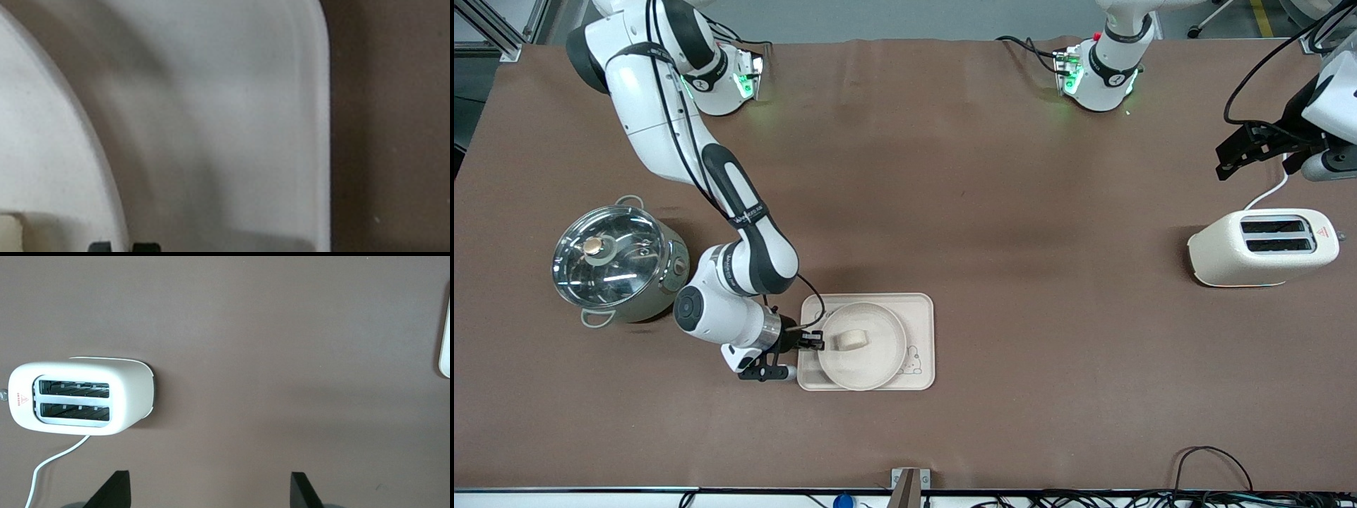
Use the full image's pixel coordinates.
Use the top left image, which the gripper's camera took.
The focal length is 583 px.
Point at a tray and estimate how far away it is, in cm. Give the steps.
Position in the image: (242, 92)
Edges: (109, 161), (322, 12)
Apparent size = √((322 - 109)² + (161 - 12)²) = 260 px
Actual size ≈ 7.9 cm
Depth = focal length × actual size / apparent size = 583 × 7.9 / 260 = 17.7 cm
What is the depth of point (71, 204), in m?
0.185
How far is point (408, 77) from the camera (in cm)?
14.9
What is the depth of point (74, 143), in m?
0.181
